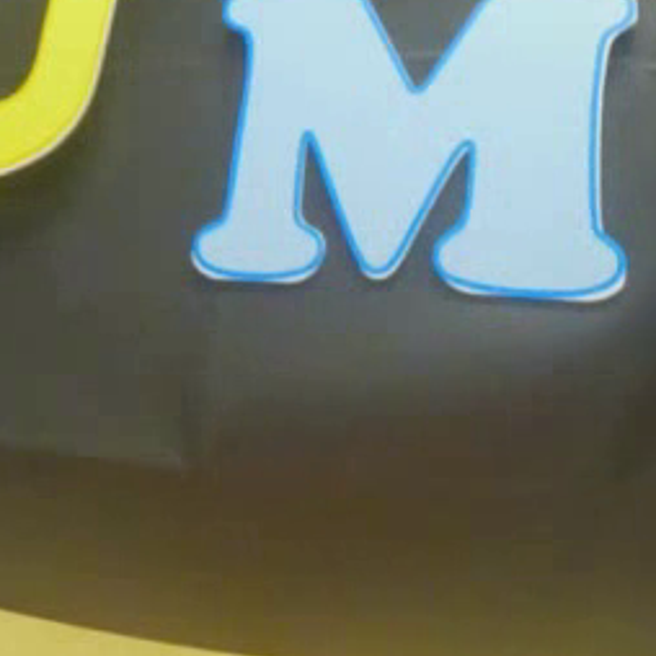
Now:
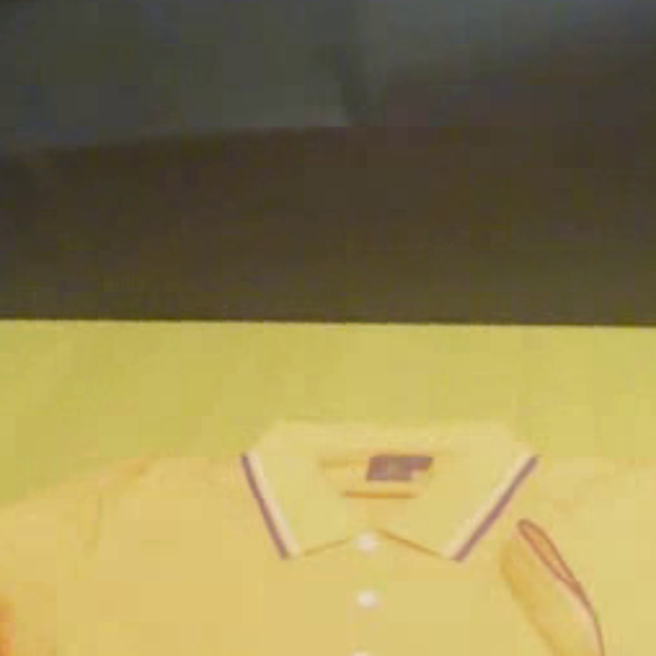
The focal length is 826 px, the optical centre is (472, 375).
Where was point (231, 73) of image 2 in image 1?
[87, 393]
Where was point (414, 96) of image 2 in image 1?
[244, 441]
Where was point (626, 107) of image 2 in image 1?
[437, 468]
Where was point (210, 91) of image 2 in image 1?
[67, 406]
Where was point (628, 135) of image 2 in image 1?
[437, 494]
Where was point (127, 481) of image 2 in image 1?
out of view
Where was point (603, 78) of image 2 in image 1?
[417, 440]
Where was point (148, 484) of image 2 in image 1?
out of view
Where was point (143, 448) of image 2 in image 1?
out of view
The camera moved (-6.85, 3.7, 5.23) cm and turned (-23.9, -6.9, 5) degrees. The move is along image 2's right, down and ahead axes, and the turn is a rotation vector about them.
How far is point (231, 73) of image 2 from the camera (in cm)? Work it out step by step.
Match in image 1: (87, 393)
Lens distortion: too large to triangulate
Estimated depth ≈ 58.1 cm
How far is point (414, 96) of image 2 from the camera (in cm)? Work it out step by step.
Match in image 1: (244, 441)
Lens distortion: too large to triangulate
Estimated depth ≈ 58.5 cm
